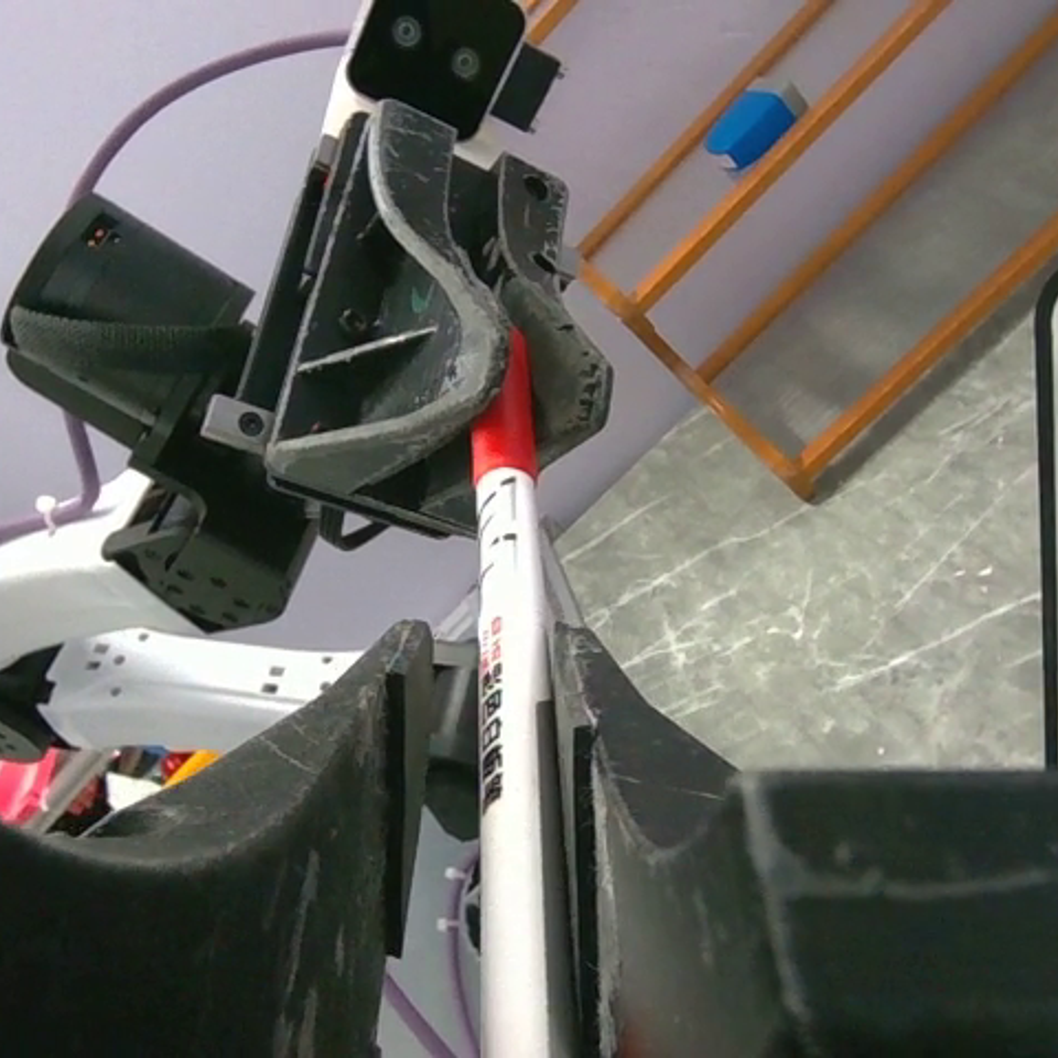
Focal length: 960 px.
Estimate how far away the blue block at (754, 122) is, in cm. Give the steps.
Real size ≈ 4.6 cm
Endpoints: (721, 156), (782, 95)
Apparent size = √((782 - 721)² + (156 - 95)²) = 86 px
Depth = focal length · real size / apparent size = 960 · 4.6 / 86 = 51.3 cm
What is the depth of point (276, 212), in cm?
63.9
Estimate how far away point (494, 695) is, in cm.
13.1
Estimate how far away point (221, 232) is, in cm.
63.9
